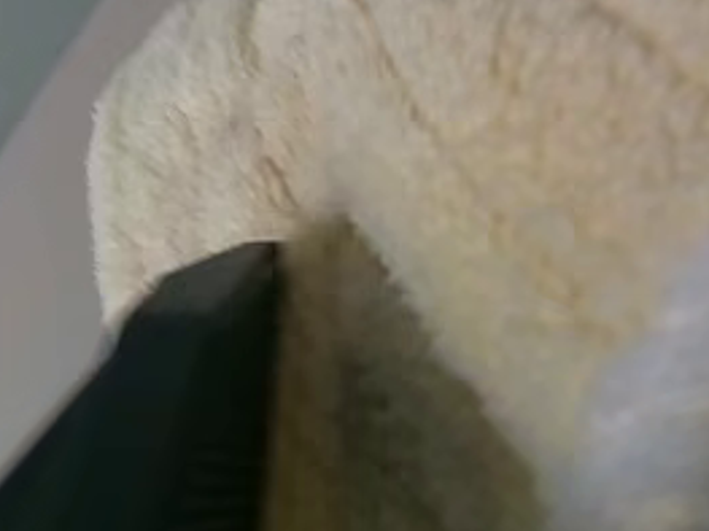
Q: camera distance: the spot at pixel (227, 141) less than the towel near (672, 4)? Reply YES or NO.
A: NO.
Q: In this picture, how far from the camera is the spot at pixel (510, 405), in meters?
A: Roughly 0.072 m.
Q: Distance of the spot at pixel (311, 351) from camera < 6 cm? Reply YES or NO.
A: NO.
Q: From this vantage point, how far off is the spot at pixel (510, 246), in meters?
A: Maybe 0.074 m.
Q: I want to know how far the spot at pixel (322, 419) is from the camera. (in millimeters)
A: Its depth is about 92 mm.
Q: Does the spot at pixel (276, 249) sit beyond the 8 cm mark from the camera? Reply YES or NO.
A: YES.
